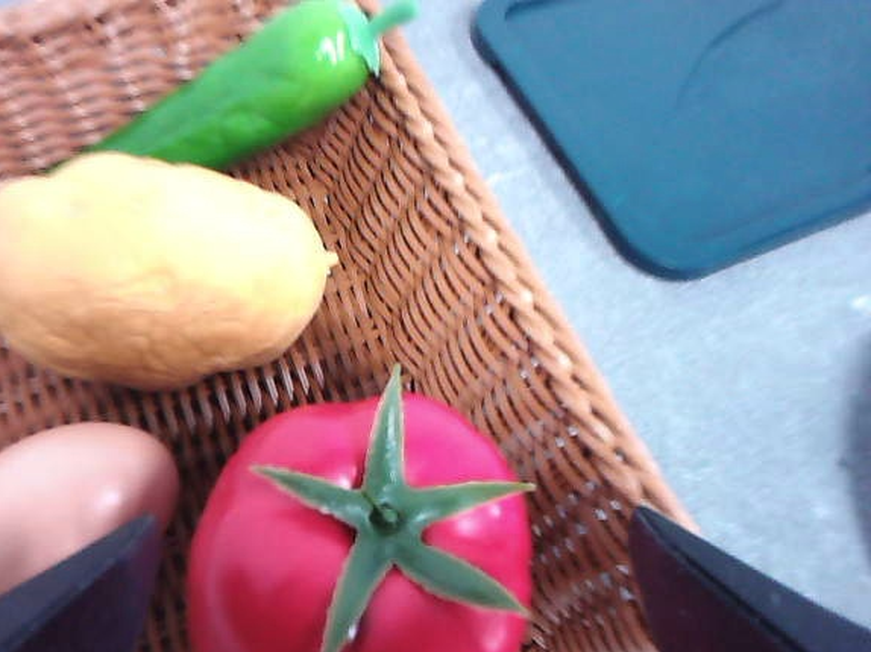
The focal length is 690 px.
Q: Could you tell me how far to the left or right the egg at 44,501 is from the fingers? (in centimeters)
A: 8.6 cm left, more or less.
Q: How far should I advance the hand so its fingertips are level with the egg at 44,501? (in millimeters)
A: 40 mm in the pointing direction.
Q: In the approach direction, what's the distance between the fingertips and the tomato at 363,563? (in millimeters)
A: Roughly 6 mm.
